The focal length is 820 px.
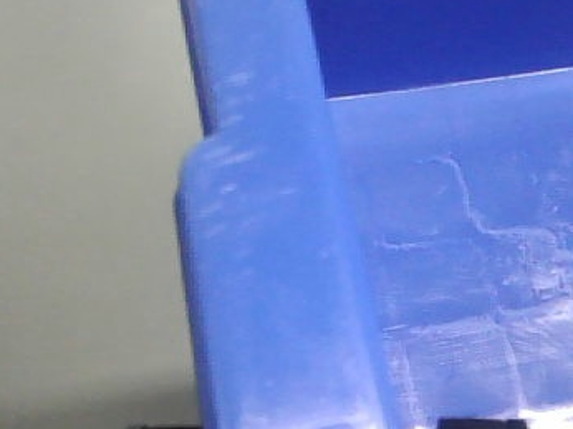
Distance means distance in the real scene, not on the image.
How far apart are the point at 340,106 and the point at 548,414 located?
0.129 meters

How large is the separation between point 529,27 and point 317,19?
0.244 ft

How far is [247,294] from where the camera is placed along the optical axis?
9.2 cm

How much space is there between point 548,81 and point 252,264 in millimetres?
239

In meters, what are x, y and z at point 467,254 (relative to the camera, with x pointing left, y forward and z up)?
(-0.063, 0.282, -0.014)

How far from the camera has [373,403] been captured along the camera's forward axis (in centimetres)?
8.7

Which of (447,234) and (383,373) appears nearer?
(383,373)

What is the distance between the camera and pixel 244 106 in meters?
0.101

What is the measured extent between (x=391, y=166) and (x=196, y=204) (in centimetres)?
20.1

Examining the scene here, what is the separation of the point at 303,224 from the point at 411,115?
0.681 feet

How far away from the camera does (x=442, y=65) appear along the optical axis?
11.17 inches

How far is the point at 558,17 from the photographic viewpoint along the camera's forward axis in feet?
0.892

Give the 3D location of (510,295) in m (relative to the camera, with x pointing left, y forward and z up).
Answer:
(-0.077, 0.275, -0.028)

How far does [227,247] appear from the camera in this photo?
0.094 metres

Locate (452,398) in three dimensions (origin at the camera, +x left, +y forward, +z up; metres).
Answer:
(-0.055, 0.266, -0.061)

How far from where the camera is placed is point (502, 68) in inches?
11.59

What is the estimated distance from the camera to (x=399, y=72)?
283 millimetres

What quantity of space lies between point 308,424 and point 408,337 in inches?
7.59

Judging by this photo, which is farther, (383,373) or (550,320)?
(550,320)

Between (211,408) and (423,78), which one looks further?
(423,78)

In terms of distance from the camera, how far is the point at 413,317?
0.276 meters
